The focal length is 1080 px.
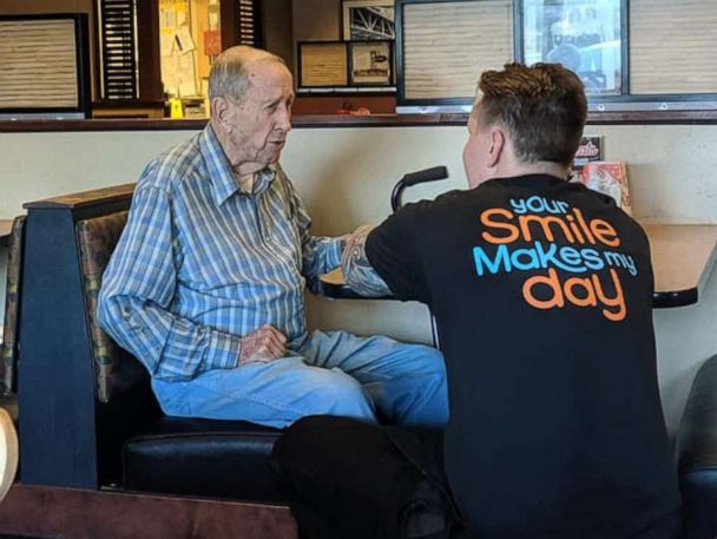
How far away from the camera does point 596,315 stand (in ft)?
5.02

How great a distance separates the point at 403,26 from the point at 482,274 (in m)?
1.73

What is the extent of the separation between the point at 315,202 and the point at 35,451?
1155mm

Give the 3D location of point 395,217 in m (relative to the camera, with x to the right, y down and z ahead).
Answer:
(0.06, -0.08, 1.71)

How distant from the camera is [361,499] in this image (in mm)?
1733

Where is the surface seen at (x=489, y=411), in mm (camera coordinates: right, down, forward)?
(188, 202, 1538)

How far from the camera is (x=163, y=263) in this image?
7.04 ft

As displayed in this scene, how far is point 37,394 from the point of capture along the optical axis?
2.27 m

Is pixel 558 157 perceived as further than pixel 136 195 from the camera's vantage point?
No

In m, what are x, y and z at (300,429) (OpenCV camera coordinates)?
(-0.10, 0.28, 1.89)

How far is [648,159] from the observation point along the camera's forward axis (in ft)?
9.53

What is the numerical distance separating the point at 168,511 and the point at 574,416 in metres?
1.06

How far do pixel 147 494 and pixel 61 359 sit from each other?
0.34 metres

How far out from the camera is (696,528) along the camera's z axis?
195 cm

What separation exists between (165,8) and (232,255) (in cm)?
635

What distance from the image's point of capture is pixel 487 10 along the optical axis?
306 cm

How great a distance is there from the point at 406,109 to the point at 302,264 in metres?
0.77

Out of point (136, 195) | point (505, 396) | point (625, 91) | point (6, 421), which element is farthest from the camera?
point (625, 91)

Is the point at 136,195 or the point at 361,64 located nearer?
the point at 136,195

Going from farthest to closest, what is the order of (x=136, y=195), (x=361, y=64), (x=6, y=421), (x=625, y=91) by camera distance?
(x=361, y=64)
(x=625, y=91)
(x=136, y=195)
(x=6, y=421)

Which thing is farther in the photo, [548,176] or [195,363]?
[195,363]

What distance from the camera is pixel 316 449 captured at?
183 centimetres

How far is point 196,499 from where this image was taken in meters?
2.23
